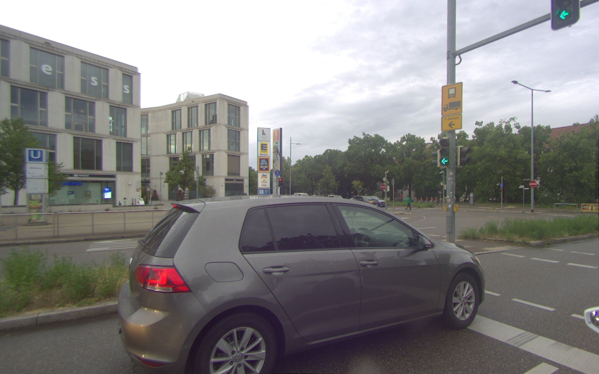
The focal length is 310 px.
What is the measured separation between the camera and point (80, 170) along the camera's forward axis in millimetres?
33077

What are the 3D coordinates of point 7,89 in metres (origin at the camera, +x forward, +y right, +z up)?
(28.50, -27.25, 8.89)

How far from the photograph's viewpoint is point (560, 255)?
7.67m

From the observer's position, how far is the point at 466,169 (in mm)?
54091

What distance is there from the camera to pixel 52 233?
11640 millimetres

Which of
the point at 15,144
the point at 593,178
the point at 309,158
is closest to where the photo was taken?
the point at 15,144

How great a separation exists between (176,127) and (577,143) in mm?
59146

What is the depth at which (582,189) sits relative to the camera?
41.7 meters

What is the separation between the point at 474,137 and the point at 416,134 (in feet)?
49.6

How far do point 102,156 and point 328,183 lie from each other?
36.5 m

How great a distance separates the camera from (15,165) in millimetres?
20739

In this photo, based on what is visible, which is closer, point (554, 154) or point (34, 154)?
point (34, 154)

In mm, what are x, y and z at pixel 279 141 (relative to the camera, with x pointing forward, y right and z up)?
(39422, -2853, 5865)

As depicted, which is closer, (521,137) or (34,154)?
(34,154)

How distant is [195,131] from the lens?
5065cm

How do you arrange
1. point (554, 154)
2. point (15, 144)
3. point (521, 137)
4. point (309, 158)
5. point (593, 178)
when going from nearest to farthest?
1. point (15, 144)
2. point (554, 154)
3. point (593, 178)
4. point (521, 137)
5. point (309, 158)

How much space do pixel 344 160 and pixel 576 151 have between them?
122 feet

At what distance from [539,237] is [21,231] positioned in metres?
19.8

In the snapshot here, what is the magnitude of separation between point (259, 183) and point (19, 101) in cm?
2479

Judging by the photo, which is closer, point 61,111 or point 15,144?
point 15,144

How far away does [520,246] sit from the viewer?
8.89m

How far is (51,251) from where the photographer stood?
8.70 m

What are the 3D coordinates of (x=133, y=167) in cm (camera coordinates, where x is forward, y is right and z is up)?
(3769, -2060, 261)
